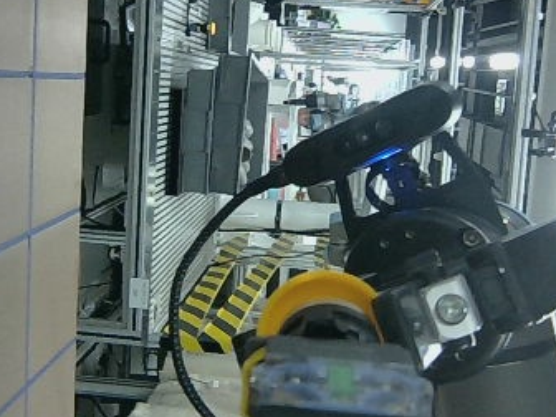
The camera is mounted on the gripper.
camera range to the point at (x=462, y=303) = 26.9 centimeters
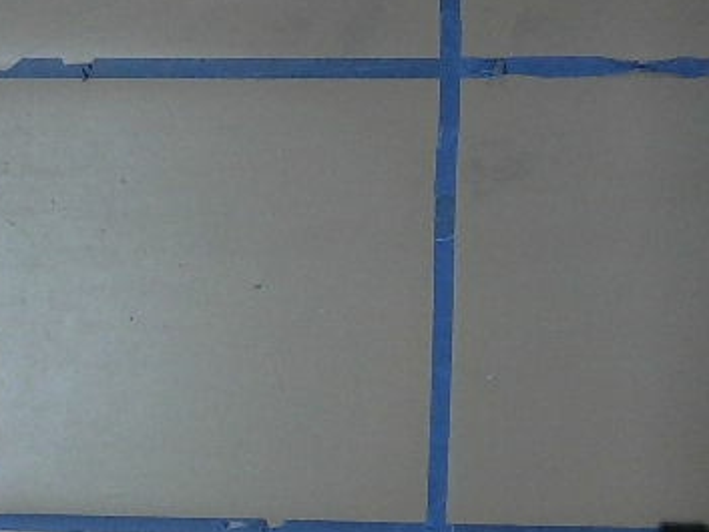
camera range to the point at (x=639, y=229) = 46.9 centimeters
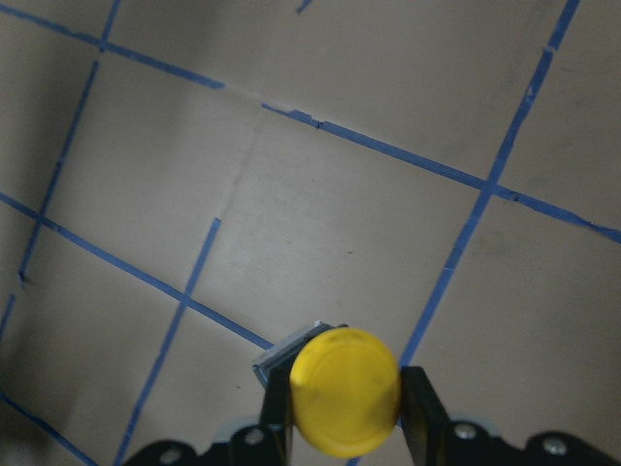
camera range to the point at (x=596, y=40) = 38.9 centimeters
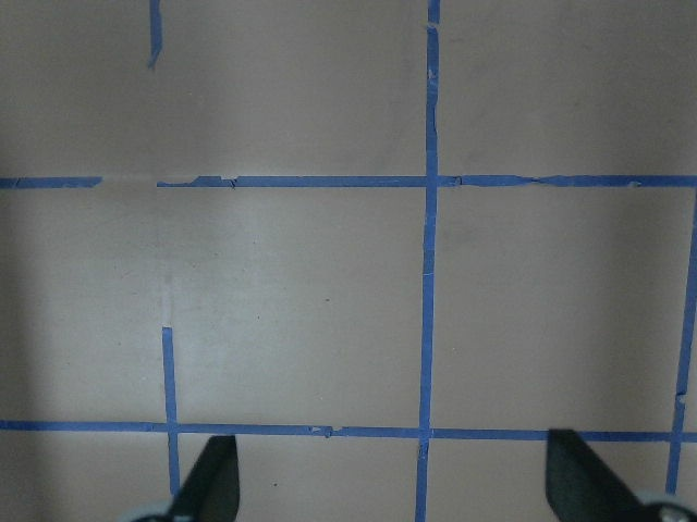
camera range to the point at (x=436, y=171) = 45.2 centimeters
